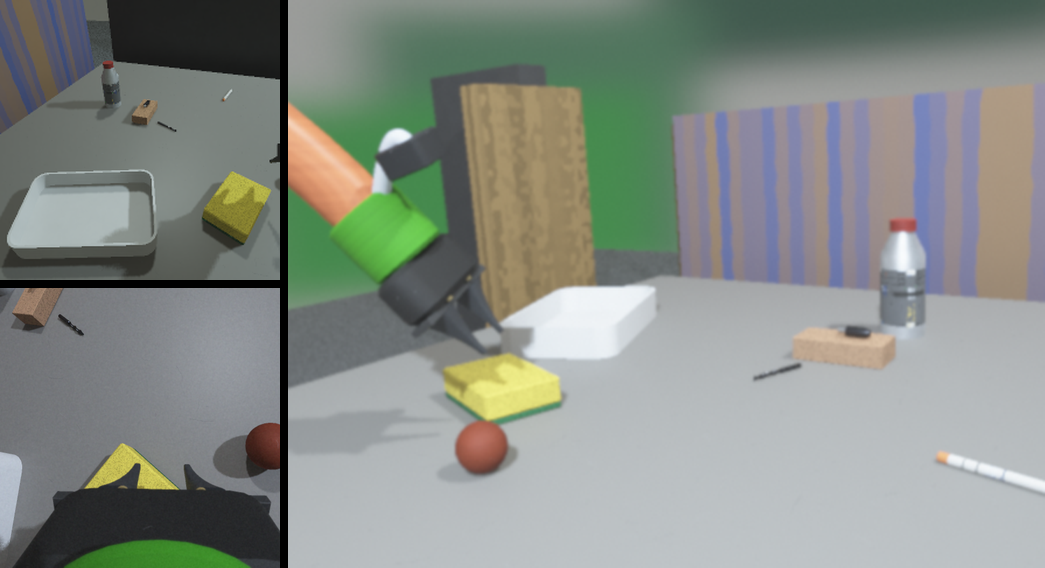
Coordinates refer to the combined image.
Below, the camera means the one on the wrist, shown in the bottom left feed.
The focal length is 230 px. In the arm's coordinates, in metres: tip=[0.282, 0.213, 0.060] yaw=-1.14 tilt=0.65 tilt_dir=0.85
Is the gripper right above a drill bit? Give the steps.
Drill bit: at (70, 324)
Spot straight below the gripper: (185, 476)
Error right in the picture ≈ -0.170 m
Error up in the picture ≈ 0.221 m
Picture right, in the arm's axes = (cos(yaw), sin(yaw)) = (cos(-1.14), sin(-1.14)) = (0.418, -0.909)
Picture up, in the arm's axes = (-sin(yaw), cos(yaw)) = (0.909, 0.418)
Move = error right × picture right + error up × picture up = -0.170 × (0.418, -0.909) + 0.221 × (0.909, 0.418) = (0.130, 0.247) m
Target = tip + move = (0.282, 0.213) + (0.130, 0.247) = (0.412, 0.460) m
Distance to move = √(0.130² + 0.247²) = 0.279 m
Lined up (within 0.02 m)? 0.279 ≥ 0.02, so no
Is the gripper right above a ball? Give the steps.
Ball: at (271, 446)
Spot straight below the gripper: (185, 476)
Error right in the picture ≈ 0.076 m
Error up in the picture ≈ 0.019 m
Picture right, in the arm's axes = (cos(yaw), sin(yaw)) = (cos(-1.14), sin(-1.14)) = (0.418, -0.909)
Picture up, in the arm's axes = (-sin(yaw), cos(yaw)) = (0.909, 0.418)
Move = error right × picture right + error up × picture up = 0.076 × (0.418, -0.909) + 0.019 × (0.909, 0.418) = (0.049, -0.061) m
Target = tip + move = (0.282, 0.213) + (0.049, -0.061) = (0.331, 0.152) m
Distance to move = √(0.049² + (-0.061)²) = 0.078 m
Lined up (within 0.02 m)? 0.078 ≥ 0.02, so no
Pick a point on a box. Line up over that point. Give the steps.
Box: at (36, 305)
Spot straight below the gripper: (185, 476)
Error right in the picture ≈ -0.219 m
Error up in the picture ≈ 0.251 m
Picture right, in the arm's axes = (cos(yaw), sin(yaw)) = (cos(-1.14), sin(-1.14)) = (0.418, -0.909)
Picture up, in the arm's axes = (-sin(yaw), cos(yaw)) = (0.909, 0.418)
Move = error right × picture right + error up × picture up = -0.219 × (0.418, -0.909) + 0.251 × (0.909, 0.418) = (0.137, 0.304) m
Target = tip + move = (0.282, 0.213) + (0.137, 0.304) = (0.419, 0.517) m
Distance to move = √(0.137² + 0.304²) = 0.333 m
Lined up already (within 0.02 m)? 0.333 ≥ 0.02, so no
